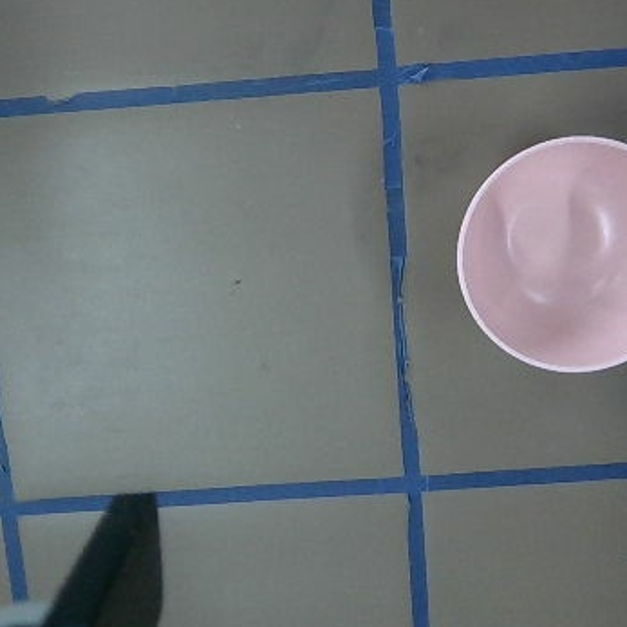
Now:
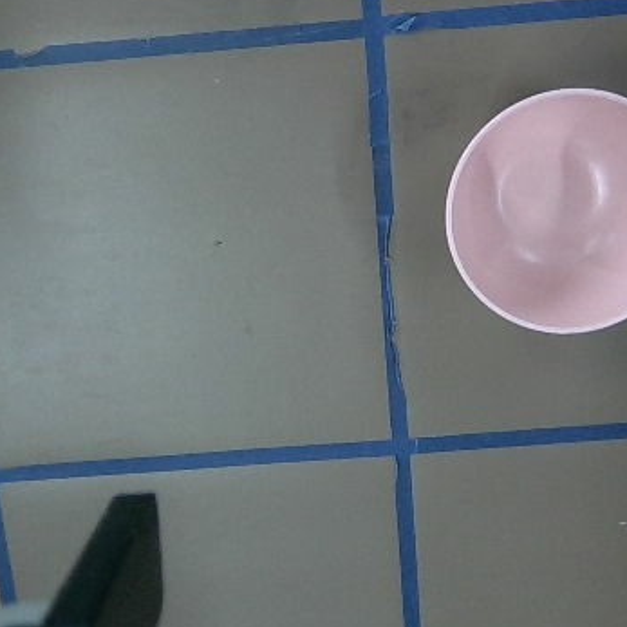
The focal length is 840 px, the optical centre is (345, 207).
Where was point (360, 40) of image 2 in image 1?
[375, 89]
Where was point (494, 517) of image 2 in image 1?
[504, 555]
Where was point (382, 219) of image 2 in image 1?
[395, 261]
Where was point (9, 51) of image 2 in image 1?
[42, 97]
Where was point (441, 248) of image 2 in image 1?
[453, 289]
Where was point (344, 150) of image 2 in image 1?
[359, 194]
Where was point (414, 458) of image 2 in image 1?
[426, 495]
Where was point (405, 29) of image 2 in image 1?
[418, 79]
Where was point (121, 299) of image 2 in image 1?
[143, 335]
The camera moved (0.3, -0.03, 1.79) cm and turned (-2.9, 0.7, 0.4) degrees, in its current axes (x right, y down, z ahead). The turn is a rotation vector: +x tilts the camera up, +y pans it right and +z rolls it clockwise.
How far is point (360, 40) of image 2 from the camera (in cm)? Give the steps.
Match in image 1: (375, 89)
Lens distortion: small
Without the rotation = (375, 89) rotated by (2.9, -0.7, -0.4) degrees = (364, 45)
Parallax in y = 45 - 40 = 5 px, too small to triangulate
Depth by eye ≈ 43.8 cm
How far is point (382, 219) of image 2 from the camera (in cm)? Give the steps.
Match in image 1: (395, 261)
Lens distortion: small
Without the rotation = (395, 261) rotated by (2.9, -0.7, -0.4) degrees = (385, 218)
Parallax in x = 385 - 382 = 3 px, too small to triangulate
Depth by eye ≈ 45.8 cm
